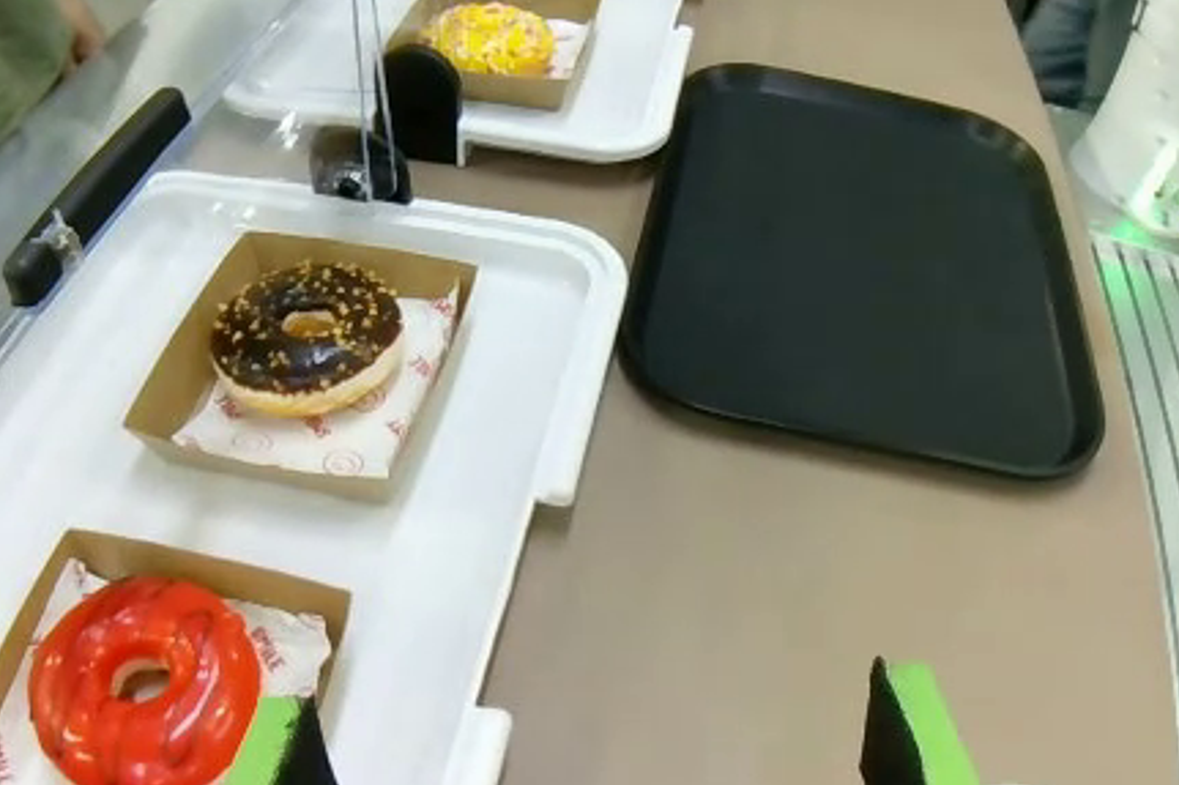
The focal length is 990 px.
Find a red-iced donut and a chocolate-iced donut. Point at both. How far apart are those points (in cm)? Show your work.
Red-iced donut: pixel (157, 748), depth: about 31.7 cm
Chocolate-iced donut: pixel (310, 337), depth: about 46.1 cm
Gap across the image: about 15.4 cm
Depth gap = 46.1 - 31.7 = 14.4 cm
Straight-line distance = sqrt(gap across the image^2 + depth gap^2) = sqrt(15.4^2 + 14.4^2) = 21.1 cm
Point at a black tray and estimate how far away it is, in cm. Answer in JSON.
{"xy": [857, 266], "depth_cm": 55.2}
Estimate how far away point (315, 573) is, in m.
0.409
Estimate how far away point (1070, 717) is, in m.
0.367
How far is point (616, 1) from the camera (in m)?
0.759
